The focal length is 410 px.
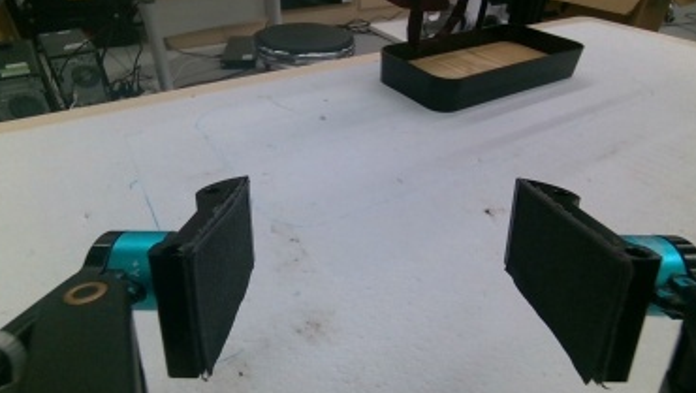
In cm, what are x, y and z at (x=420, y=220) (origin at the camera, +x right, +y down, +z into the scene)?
(4.1, 1.4, 23.4)

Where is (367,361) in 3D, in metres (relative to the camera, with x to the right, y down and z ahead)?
(0.008, 0.066, 0.165)

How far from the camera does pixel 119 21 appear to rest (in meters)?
2.200

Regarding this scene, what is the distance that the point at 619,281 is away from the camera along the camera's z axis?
6.8cm

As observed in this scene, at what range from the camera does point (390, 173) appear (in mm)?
271

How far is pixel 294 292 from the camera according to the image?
0.626 ft

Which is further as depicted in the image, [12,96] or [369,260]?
[12,96]

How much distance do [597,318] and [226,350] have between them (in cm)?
13.8

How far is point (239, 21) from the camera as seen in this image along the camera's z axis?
6.048 ft

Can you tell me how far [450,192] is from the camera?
10.11 inches

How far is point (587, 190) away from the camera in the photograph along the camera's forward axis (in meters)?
0.263

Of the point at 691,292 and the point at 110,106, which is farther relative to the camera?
the point at 110,106

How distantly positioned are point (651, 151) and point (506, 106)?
0.112 metres

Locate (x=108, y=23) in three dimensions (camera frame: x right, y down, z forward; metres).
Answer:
(-1.325, -0.956, 2.192)

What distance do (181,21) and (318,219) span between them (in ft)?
5.673

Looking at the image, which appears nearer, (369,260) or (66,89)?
(369,260)

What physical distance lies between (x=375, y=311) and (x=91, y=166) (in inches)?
8.46

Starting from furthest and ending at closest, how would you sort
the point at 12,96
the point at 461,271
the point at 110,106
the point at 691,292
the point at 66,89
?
the point at 66,89 → the point at 12,96 → the point at 110,106 → the point at 461,271 → the point at 691,292

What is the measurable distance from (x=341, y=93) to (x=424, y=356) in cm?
26.4

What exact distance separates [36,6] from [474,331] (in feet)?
8.829

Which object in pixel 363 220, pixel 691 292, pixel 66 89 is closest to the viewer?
pixel 691 292

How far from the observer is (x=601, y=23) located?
1.964 feet

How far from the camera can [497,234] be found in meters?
0.228
